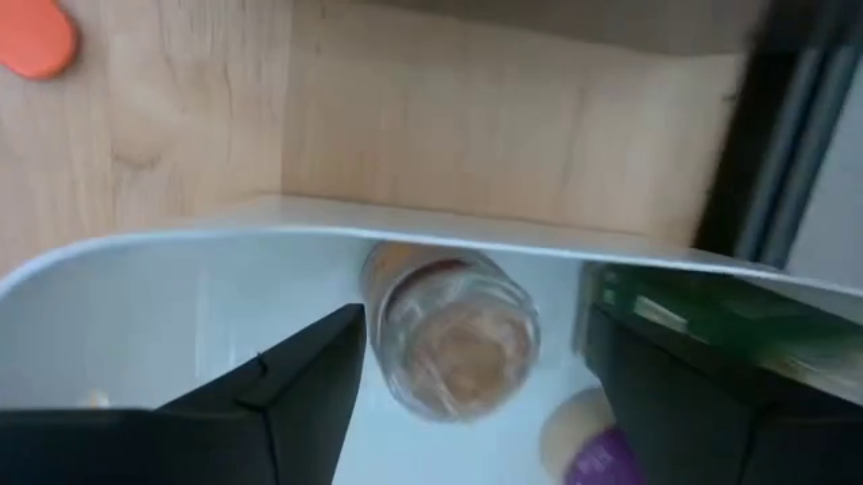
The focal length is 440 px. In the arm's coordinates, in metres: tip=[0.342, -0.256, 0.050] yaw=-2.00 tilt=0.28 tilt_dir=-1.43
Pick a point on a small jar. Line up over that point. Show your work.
Small jar: pixel (452, 330)
Where the gripper would land: (475, 318)
Offset right in the image ≈ -0.009 m
Offset up in the image ≈ 0.001 m
Image right, in the arm's axes = (cos(yaw), sin(yaw)) = (cos(-2.00), sin(-2.00)) = (-0.416, -0.909)
Image up, in the arm's axes = (-sin(yaw), cos(yaw)) = (0.909, -0.416)
Move = offset right × image right + offset up × image up = -0.009 × (-0.416, -0.909) + 0.001 × (0.909, -0.416) = (0.005, 0.008) m
Goal = tip + move = (0.342, -0.256) + (0.005, 0.008) = (0.347, -0.248) m
Distance to move = √(0.005² + 0.008²) = 0.009 m
Lined up before moving (within 0.02 m)? 0.009 < 0.02, so yes
